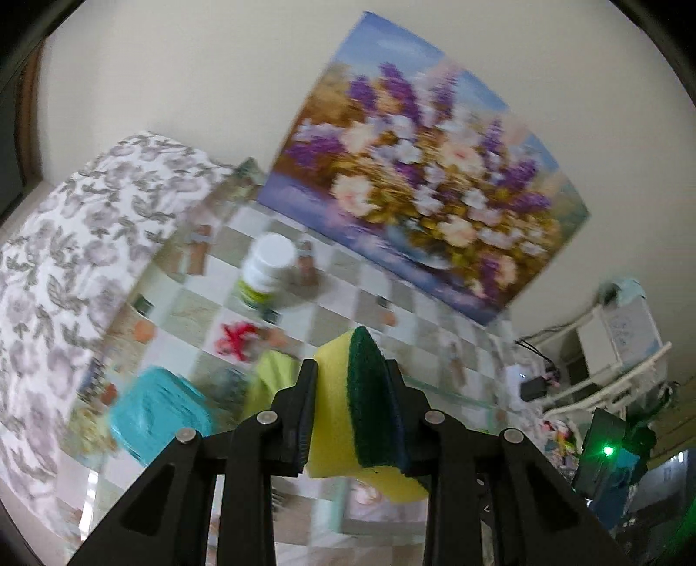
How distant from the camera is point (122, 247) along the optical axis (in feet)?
0.898

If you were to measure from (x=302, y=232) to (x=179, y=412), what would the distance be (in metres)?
0.360

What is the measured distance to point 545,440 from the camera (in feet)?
1.728

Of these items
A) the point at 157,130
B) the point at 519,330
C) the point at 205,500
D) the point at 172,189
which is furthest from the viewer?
the point at 519,330

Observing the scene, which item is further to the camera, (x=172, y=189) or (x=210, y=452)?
(x=172, y=189)

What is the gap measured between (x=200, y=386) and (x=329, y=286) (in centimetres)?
24.5

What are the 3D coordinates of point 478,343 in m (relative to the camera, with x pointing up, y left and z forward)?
(-0.100, -0.299, 0.549)

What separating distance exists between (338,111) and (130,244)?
1.201 feet

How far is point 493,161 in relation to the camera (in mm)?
362

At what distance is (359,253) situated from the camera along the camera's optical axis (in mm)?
500

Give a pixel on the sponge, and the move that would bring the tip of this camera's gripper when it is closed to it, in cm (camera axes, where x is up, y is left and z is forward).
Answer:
(352, 405), offset (-0.4, -0.2, -3.8)

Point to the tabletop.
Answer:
[391,314]

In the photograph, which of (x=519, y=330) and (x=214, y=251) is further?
(x=519, y=330)

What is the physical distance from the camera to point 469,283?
52.4 centimetres

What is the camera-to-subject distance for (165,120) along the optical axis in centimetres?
38.9

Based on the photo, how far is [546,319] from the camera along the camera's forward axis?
664 millimetres

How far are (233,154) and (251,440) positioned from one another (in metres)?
0.555

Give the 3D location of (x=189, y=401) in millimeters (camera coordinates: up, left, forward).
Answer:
(-82, 126, 177)

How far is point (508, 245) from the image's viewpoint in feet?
1.509
